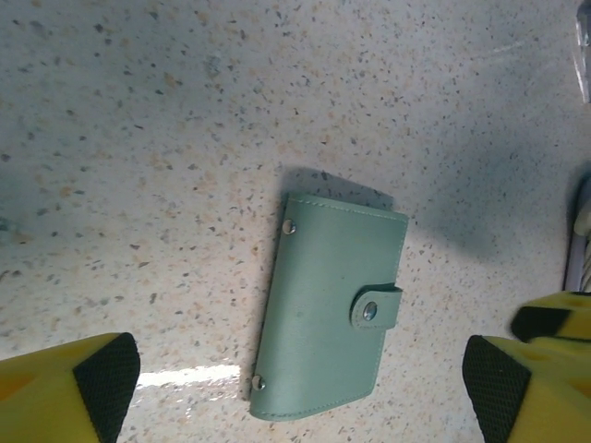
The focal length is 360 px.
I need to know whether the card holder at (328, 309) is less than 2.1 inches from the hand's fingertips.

no

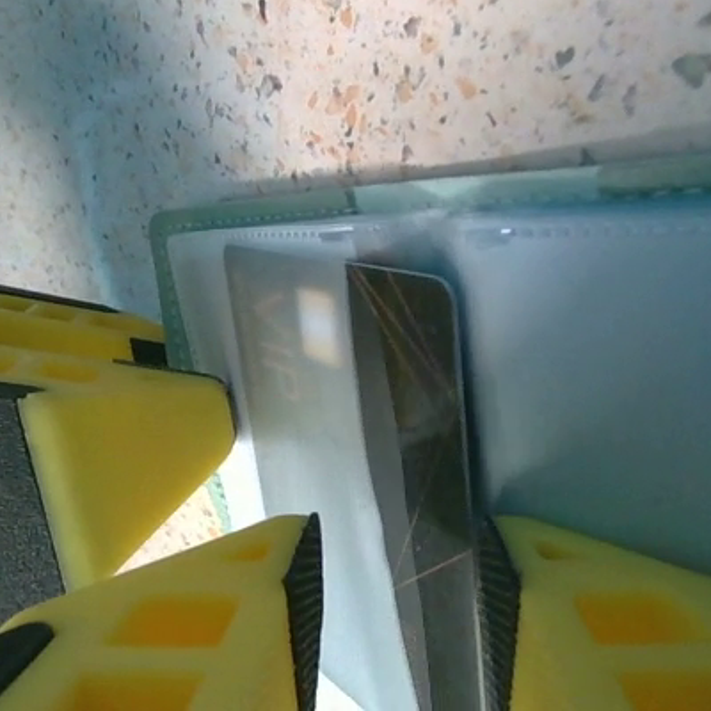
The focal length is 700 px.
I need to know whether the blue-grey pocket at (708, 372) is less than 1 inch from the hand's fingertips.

no

